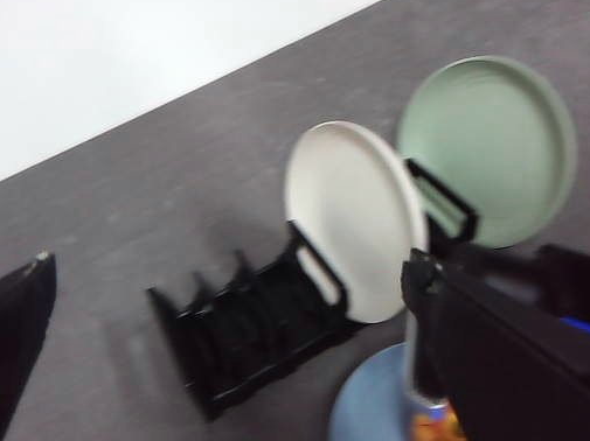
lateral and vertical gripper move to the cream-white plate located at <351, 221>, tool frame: right: 0.126 m / down: 0.183 m
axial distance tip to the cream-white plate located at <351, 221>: 0.388 m
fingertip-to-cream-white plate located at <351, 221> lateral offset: right: 0.126 m
